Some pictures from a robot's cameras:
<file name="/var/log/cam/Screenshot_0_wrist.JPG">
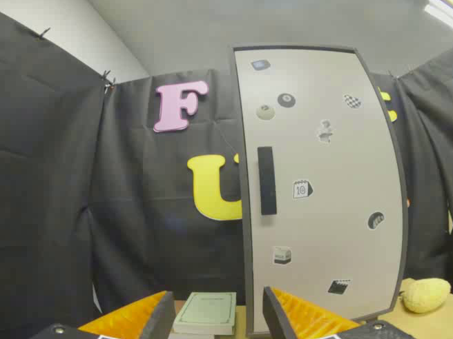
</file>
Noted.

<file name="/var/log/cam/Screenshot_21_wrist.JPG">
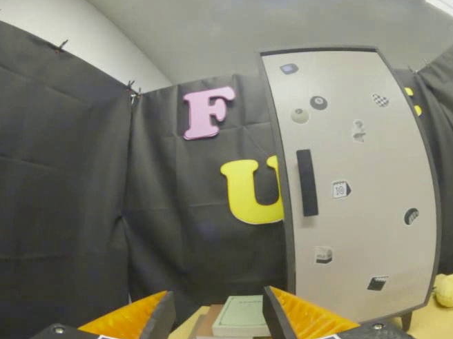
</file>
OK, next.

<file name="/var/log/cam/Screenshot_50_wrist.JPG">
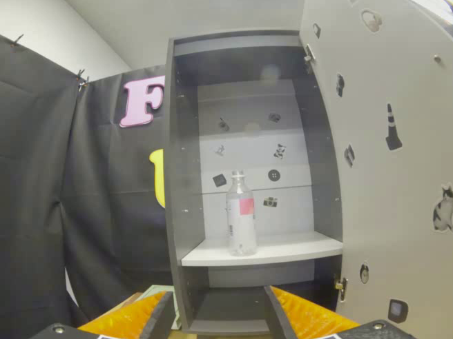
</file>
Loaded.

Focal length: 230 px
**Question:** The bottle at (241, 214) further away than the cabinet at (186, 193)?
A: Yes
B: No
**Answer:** B

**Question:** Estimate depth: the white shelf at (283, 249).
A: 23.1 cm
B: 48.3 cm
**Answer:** B

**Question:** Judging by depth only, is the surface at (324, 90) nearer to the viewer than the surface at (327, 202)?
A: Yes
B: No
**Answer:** A

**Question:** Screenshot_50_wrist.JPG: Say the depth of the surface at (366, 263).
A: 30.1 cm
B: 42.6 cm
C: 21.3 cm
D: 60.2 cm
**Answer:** A

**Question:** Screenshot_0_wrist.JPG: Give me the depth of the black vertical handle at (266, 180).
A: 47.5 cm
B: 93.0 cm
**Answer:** A

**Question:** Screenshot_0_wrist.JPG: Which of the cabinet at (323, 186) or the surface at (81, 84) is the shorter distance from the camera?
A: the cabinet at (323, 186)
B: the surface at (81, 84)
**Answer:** A

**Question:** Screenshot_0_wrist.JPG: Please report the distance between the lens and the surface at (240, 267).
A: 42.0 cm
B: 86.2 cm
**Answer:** B

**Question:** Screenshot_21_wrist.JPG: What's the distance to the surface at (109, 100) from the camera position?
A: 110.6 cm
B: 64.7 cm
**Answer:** A

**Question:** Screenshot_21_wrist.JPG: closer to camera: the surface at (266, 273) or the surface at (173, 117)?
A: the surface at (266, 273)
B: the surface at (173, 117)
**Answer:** A

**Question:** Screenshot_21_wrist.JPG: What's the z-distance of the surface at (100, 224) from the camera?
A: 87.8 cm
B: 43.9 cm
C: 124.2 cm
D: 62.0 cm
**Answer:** A

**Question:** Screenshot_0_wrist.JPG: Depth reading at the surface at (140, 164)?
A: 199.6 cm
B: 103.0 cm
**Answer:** B

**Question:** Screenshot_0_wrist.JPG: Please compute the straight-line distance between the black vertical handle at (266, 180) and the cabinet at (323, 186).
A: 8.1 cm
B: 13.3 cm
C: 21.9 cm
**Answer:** B

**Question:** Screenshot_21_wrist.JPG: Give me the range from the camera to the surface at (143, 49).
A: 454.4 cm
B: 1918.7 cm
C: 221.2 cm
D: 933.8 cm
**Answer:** C

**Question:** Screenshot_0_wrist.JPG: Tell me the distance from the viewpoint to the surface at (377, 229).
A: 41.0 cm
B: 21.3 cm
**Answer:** A

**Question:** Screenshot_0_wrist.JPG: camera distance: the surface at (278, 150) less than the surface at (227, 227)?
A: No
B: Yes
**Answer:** B

